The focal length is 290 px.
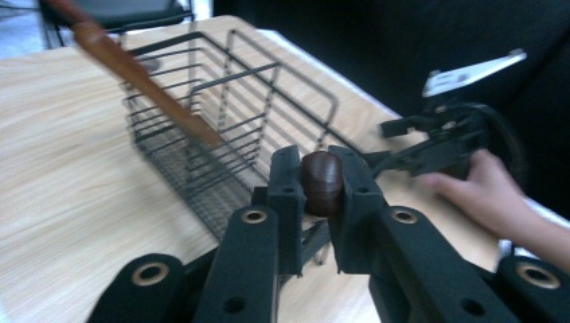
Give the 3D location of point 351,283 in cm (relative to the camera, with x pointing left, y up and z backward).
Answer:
(-6.1, -11.2, -26.9)

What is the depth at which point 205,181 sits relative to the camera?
0.31 meters

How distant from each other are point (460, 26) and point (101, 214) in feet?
4.02

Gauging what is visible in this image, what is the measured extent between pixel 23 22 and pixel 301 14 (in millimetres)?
1412

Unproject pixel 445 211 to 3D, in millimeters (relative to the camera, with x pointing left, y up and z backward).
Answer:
(-197, -61, -356)

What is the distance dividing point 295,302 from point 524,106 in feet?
3.78

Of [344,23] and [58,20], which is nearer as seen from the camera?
[58,20]

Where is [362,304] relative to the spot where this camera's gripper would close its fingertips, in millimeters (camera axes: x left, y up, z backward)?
(-59, -119, -144)

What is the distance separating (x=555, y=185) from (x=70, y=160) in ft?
4.62

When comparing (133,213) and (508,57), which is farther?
(508,57)

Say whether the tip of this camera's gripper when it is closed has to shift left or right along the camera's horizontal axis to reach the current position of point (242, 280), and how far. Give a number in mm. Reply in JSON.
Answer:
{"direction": "left", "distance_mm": 17}

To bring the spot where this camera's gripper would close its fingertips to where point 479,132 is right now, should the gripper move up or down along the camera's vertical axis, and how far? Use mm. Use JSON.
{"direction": "up", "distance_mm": 38}

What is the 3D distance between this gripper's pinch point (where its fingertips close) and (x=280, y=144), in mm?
257

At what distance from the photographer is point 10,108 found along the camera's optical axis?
0.32m

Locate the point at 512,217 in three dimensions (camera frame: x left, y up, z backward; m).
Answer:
(-0.247, -0.060, -0.314)

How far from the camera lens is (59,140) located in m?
0.30

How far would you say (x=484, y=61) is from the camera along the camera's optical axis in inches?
40.25

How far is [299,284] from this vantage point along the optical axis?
258 mm

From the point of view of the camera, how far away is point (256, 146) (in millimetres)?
355

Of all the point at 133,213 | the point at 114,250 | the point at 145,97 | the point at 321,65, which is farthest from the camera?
the point at 321,65

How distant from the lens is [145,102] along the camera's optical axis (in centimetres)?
37.0

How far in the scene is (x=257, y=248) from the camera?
2.40 inches

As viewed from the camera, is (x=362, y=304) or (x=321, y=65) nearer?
(x=362, y=304)

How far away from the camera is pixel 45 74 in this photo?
1.193 feet

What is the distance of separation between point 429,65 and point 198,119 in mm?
1220

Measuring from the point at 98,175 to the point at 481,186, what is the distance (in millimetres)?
410

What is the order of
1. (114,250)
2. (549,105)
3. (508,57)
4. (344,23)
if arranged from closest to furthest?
(114,250) < (508,57) < (549,105) < (344,23)
